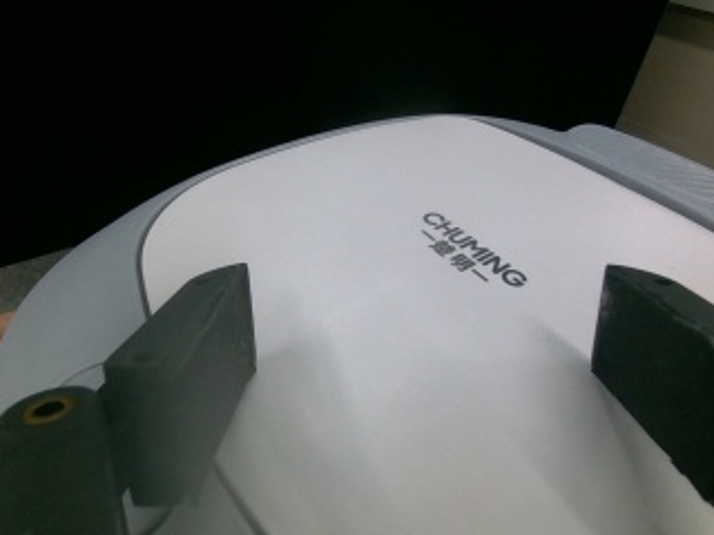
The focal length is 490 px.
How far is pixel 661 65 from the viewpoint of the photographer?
1.443 metres

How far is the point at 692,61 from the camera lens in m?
1.361

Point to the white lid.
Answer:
(378, 290)

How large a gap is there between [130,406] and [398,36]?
1.382 m

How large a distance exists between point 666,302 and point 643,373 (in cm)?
1.4

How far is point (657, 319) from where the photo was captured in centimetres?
8.0

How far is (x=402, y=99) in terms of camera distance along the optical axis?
142.3cm

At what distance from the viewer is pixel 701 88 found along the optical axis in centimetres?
136.6

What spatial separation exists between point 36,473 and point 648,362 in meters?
0.090

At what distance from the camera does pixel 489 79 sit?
1.499 metres

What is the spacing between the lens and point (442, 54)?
1.373 meters

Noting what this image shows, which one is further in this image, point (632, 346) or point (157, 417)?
point (632, 346)

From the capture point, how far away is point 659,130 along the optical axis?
1.518 meters

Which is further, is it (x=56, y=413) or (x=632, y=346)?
(x=632, y=346)

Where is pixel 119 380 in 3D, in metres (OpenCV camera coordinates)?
(-0.032, 0.015, 0.067)

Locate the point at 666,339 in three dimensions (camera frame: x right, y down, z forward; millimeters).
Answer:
(51, 12, 77)

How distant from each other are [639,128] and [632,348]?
1800 mm
